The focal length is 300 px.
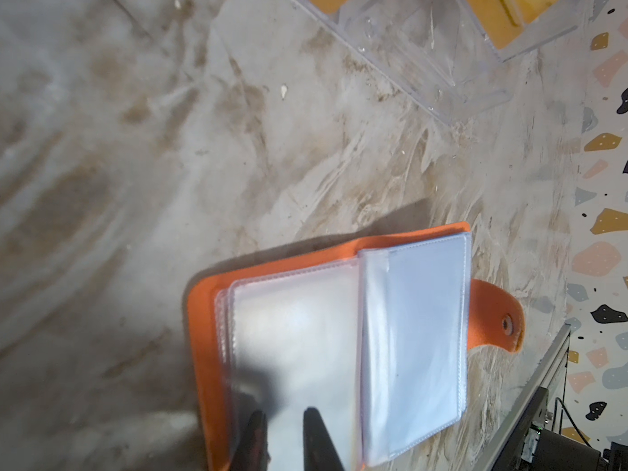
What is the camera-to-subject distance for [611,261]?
563 millimetres

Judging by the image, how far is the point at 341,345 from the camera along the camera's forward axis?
0.372ft

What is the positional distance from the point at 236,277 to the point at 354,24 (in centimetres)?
10.3

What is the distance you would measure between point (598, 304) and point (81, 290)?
75.7 cm

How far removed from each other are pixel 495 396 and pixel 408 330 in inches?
9.37

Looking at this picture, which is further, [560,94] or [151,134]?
[560,94]

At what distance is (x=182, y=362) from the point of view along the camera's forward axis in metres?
0.08

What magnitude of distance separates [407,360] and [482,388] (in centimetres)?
18.5

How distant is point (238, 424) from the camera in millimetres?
88

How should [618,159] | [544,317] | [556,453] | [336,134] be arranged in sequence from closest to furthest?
[336,134], [556,453], [544,317], [618,159]

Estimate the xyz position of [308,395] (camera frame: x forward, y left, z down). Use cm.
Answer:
(10.4, 0.3, 5.3)

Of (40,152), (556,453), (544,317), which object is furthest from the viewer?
(544,317)

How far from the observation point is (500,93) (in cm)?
25.0

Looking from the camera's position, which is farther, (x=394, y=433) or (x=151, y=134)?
(x=394, y=433)

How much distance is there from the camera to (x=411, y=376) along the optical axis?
0.462 ft

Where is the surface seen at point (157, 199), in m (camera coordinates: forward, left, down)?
(0.075, 0.041, -0.008)

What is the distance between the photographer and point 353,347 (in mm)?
118

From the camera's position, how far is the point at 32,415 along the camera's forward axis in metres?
0.06

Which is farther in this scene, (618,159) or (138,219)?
(618,159)

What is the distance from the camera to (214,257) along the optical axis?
0.284ft

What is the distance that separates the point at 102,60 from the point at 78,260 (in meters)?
0.04

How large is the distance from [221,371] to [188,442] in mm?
22

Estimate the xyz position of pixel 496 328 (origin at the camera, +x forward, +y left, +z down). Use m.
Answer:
(0.171, -0.097, 0.048)
